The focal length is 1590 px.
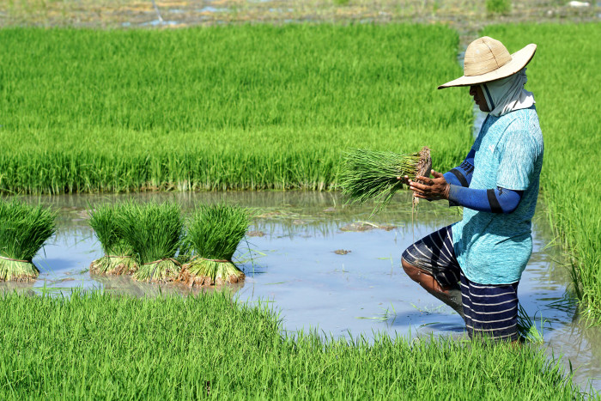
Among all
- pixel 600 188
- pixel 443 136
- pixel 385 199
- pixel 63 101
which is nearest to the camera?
pixel 385 199

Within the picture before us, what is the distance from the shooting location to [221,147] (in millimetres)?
16062

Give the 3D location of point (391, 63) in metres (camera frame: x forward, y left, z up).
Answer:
(26.19, -1.50, 2.26)

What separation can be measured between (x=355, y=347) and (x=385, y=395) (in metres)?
1.19

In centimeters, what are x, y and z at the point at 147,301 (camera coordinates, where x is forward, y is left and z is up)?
(827, 80, -53)

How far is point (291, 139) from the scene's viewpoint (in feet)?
57.2

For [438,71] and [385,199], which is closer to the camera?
[385,199]

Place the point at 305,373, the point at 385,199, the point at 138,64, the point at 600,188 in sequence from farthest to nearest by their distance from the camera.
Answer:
the point at 138,64, the point at 600,188, the point at 385,199, the point at 305,373

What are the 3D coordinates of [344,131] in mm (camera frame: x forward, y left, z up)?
(18359, -509, 791)

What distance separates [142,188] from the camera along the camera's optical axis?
52.6 feet

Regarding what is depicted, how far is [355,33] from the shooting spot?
31609 millimetres

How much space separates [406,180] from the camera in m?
7.45

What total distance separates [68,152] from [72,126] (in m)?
3.95

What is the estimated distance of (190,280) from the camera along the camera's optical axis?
1030cm

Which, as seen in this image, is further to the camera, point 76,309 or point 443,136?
point 443,136

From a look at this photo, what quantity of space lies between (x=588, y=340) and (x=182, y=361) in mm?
2549

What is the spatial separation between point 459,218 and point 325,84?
35.0 feet

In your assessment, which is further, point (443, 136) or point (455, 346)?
point (443, 136)

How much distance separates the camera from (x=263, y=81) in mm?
24406

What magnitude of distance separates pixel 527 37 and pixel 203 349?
2608cm

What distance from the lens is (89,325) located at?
24.4 feet

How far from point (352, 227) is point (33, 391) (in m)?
7.19

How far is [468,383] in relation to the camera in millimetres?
5937
